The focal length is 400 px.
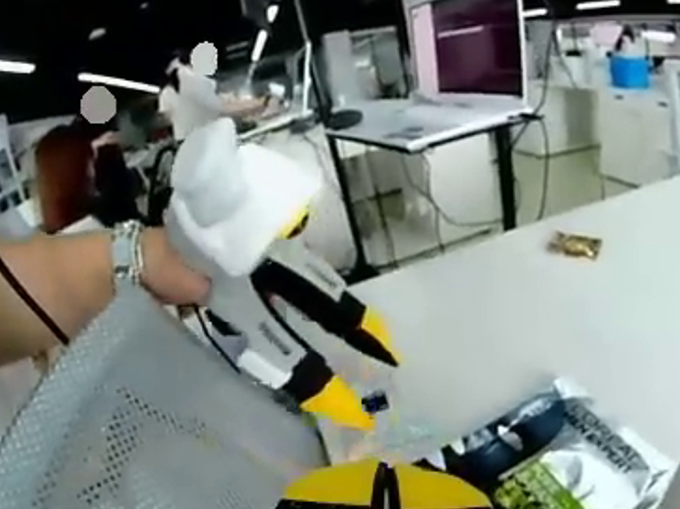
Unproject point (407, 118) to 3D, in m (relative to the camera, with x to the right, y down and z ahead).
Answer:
(0.118, -0.249, 0.685)

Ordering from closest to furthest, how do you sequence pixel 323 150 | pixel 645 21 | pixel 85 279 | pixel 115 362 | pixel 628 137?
pixel 115 362, pixel 85 279, pixel 323 150, pixel 628 137, pixel 645 21

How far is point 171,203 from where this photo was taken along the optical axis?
0.205 meters

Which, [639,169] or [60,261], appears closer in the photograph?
[60,261]

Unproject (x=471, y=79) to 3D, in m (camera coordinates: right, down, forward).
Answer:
(0.240, -0.339, 0.673)

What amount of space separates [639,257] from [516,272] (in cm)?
15.5

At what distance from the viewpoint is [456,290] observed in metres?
0.393

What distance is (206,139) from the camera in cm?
18.1

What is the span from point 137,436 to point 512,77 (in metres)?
0.688

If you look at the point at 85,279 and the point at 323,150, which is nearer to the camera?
the point at 85,279

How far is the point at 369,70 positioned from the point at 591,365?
15.767 feet

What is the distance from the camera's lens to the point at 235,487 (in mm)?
191

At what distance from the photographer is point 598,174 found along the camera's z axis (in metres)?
2.678

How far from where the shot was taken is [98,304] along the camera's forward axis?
229 millimetres

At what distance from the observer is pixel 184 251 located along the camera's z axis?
0.718 ft

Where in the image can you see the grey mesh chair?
(117, 504)

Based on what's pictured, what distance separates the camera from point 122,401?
163 mm

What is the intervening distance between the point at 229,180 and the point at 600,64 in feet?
10.724
